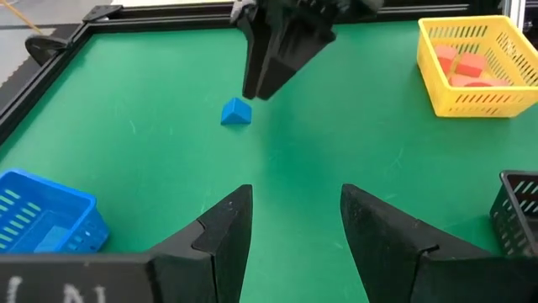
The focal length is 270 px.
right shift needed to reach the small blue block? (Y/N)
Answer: N
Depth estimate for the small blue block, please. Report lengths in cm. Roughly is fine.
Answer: 35 cm
